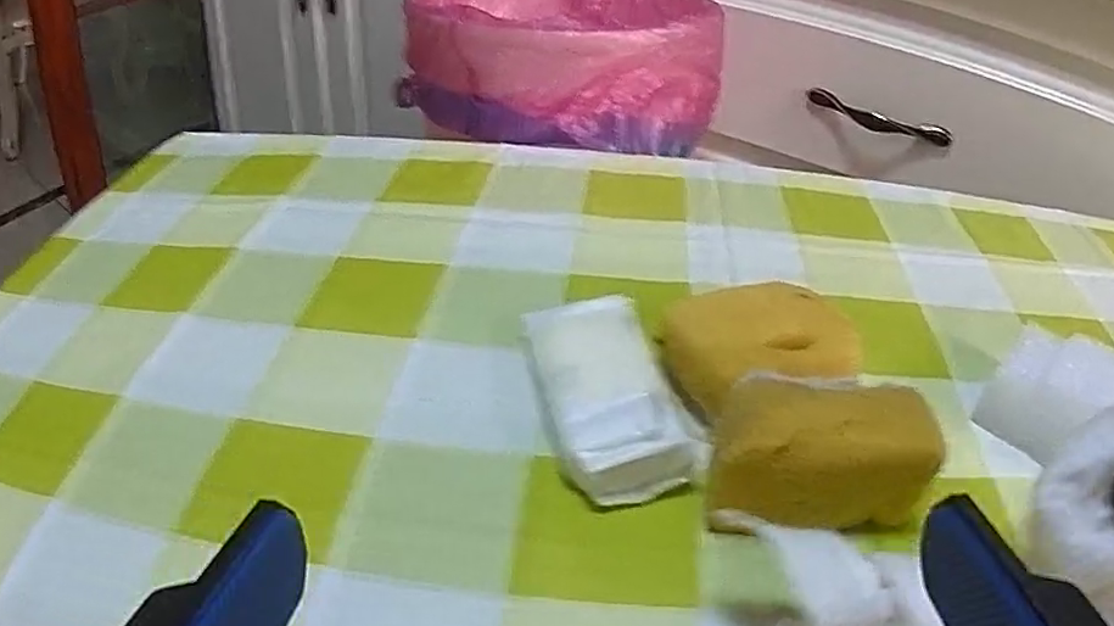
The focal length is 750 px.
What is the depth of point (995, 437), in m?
0.27
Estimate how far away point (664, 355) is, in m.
0.27
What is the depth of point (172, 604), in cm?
7.8
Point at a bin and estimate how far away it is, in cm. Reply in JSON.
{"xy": [564, 63], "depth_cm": 45.8}
